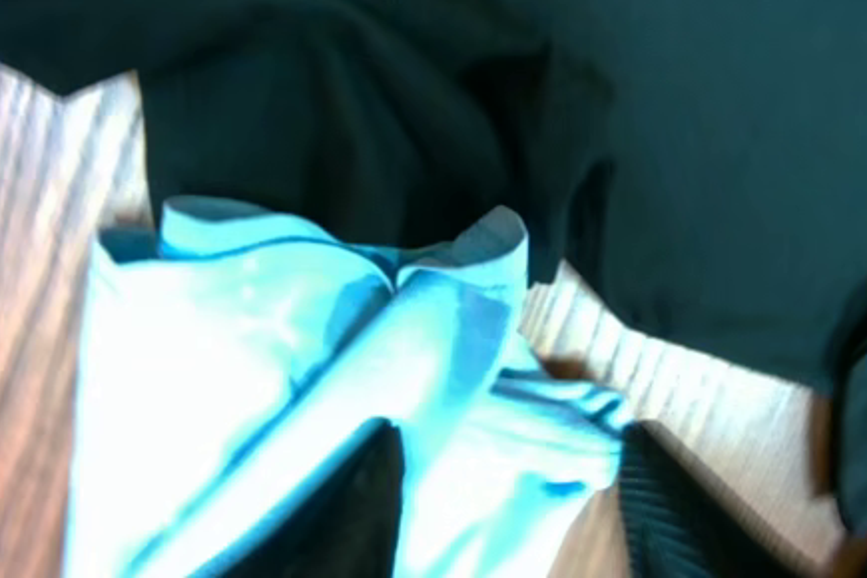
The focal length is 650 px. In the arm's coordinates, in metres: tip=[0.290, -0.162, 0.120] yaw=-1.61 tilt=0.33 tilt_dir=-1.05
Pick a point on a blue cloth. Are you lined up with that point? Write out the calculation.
Blue cloth: at (272, 335)
Spot straight below the gripper: (411, 244)
Offset right in the picture ≈ -0.043 m
Offset up in the picture ≈ -0.028 m
Picture right, in the arm's axes = (cos(yaw), sin(yaw)) = (cos(-1.61), sin(-1.61)) = (-0.039, -0.999)
Picture up, in the arm's axes = (-sin(yaw), cos(yaw)) = (0.999, -0.039)
Move = offset right · picture right + offset up · picture up = -0.043 · (-0.039, -0.999) + (-0.028) · (0.999, -0.039) = (-0.026, 0.044) m
Goal = tip + move = (0.290, -0.162) + (-0.026, 0.044) = (0.264, -0.118) m
Distance to move = √((-0.026)² + 0.044²) = 0.051 m
Lined up (within 0.02 m)? 0.051 ≥ 0.02, so no
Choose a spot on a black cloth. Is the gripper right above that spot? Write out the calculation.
Black cloth: at (782, 70)
Spot straight below the gripper: (411, 244)
Offset right in the picture ≈ 0.136 m
Offset up in the picture ≈ 0.049 m
Picture right, in the arm's axes = (cos(yaw), sin(yaw)) = (cos(-1.61), sin(-1.61)) = (-0.039, -0.999)
Picture up, in the arm's axes = (-sin(yaw), cos(yaw)) = (0.999, -0.039)
Move = offset right · picture right + offset up · picture up = 0.136 · (-0.039, -0.999) + 0.049 · (0.999, -0.039) = (0.044, -0.138) m
Goal = tip + move = (0.290, -0.162) + (0.044, -0.138) = (0.334, -0.300) m
Distance to move = √(0.044² + (-0.138)²) = 0.145 m
Lined up (within 0.02 m)? 0.145 ≥ 0.02, so no
